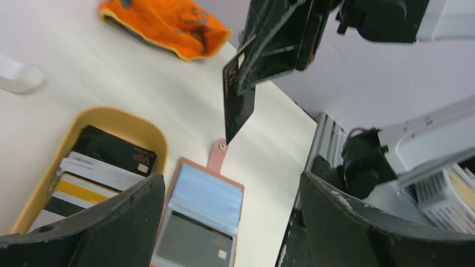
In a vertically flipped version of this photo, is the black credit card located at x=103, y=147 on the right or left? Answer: left
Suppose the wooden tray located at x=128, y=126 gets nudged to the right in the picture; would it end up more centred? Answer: yes
